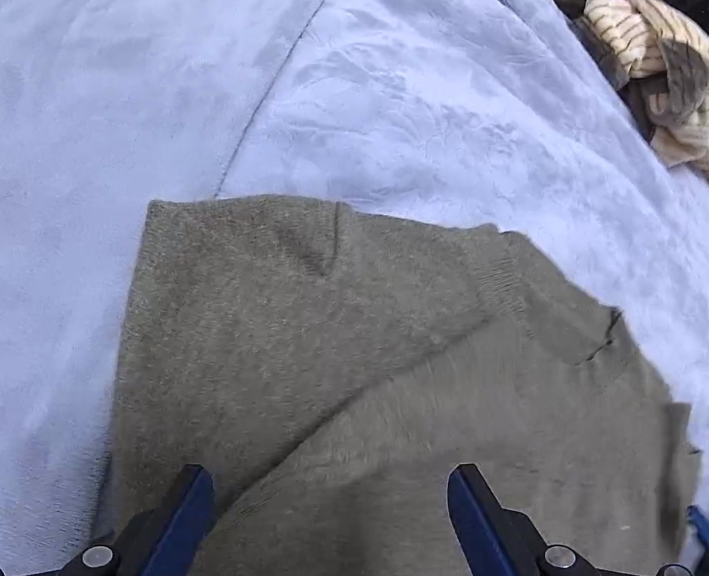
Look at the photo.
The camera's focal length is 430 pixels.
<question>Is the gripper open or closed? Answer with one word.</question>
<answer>Open</answer>
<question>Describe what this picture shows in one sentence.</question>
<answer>An olive-brown knit sweater lies partly folded on a pale blue, plush-looking fabric surface, with two dark gripper fingers at the bottom edge and some striped cream and dark fabric in the top right corner.</answer>
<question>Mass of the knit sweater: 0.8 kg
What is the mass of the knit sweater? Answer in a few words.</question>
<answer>0.8 kg</answer>
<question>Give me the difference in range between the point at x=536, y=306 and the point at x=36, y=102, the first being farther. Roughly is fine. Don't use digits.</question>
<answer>Nine centimetres</answer>
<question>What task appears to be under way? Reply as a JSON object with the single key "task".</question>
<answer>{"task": "folding a sweater"}</answer>
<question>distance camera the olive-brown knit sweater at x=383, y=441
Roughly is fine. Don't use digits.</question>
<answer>Eighteen centimetres</answer>
